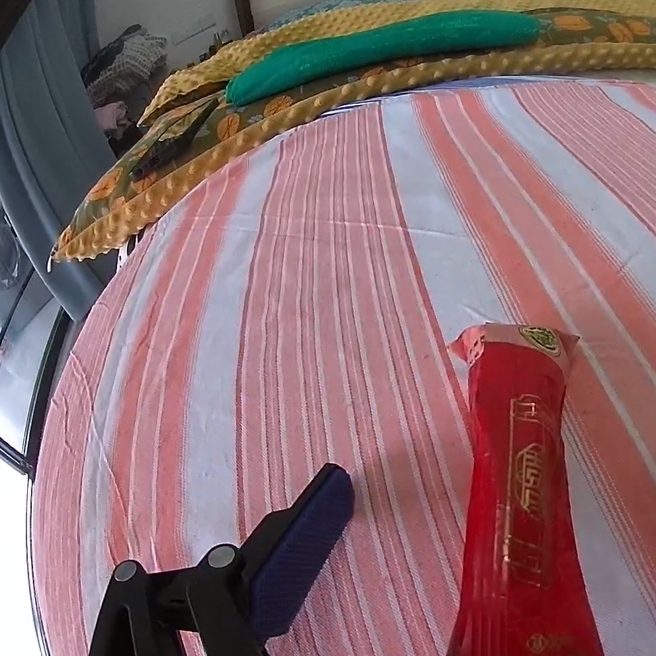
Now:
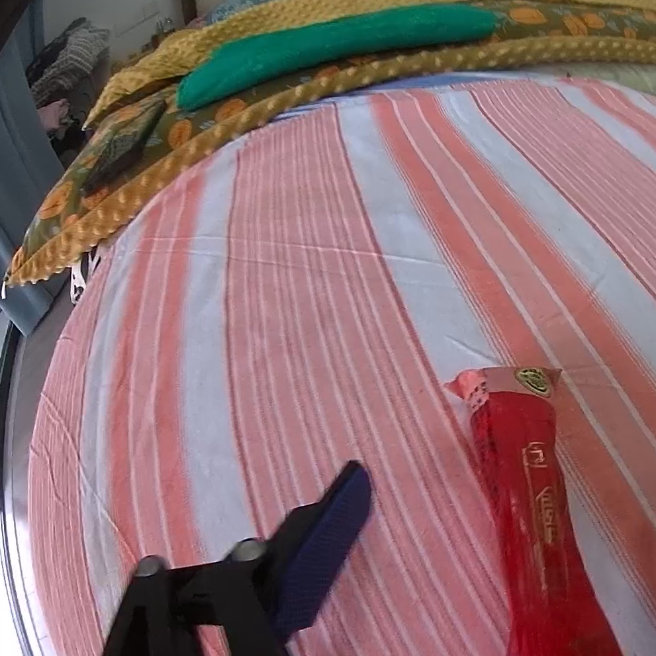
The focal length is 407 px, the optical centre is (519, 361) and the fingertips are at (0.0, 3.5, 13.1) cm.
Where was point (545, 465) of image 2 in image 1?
[536, 420]
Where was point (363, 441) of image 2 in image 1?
[358, 402]
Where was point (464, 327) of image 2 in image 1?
[481, 296]
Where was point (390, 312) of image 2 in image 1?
[407, 280]
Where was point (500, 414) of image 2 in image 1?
[493, 365]
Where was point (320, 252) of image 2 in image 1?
[346, 227]
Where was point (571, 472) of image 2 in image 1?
[581, 450]
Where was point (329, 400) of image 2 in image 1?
[332, 360]
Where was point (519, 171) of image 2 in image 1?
[555, 157]
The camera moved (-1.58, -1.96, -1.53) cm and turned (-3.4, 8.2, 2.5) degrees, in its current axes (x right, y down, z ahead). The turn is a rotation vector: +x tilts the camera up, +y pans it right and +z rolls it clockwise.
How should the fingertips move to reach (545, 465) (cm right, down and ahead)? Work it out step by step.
In image 1: (536, 420)
Lens distortion: small
Without the rotation = (536, 420) rotated by (3.4, -8.2, -2.5) degrees = (480, 396)
Shift in y = 396 − 465 = -69 px
Pixels from centre = 396 − 361 = 35 px
Depth = (focal length × move down − pixels from centre × move ahead) / shift = (407 × (-1.96) − 35 × (-1.53)) / (-69) = (-797.72 − (-53.55)) / (-69) = -744.17 / (-69) = 10.8 cm
Right of the camera = (x − centre x) × depth / focal length = (545 − 519) × 10.8 / 407 = 0.7 cm
Down from the camera = (y − centre y) × depth / focal length = (465 − 361) × 10.8 / 407 = 2.8 cm
From the fingertips = (right, down, depth) − fingertips = (0.7, 2.8, 10.8) − (0.0, 3.5, 13.1) = (0.7, -0.7, -2.3) cm
Would closing now pinch that exact spot? maybe
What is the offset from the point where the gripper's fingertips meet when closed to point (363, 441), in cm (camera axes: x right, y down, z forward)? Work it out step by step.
In image 1: (358, 402)
Lens distortion: small
Without the rotation = (358, 402) rotated by (3.4, -8.2, -2.5) degrees = (289, 388)
Shift in x = 289 − 363 = -74 px
Pixels from centre = 289 − 519 = -230 px
Depth = (focal length × move right − pixels from centre × move ahead) / shift = (407 × (-1.58) − (-230) × (-1.53)) / (-74) = (-643.06 − 351.9) / (-74) = -994.96 / (-74) = 13.4 cm
Right of the camera ≈ -5.5 cm
Down from the camera ≈ 2.8 cm
From the fingertips = (right, down, depth) − fingertips = (-5.5, 2.8, 13.4) − (0.0, 3.5, 13.1) = (-5.5, -0.7, 0.3) cm
Would closing now pinch that exact spot? no
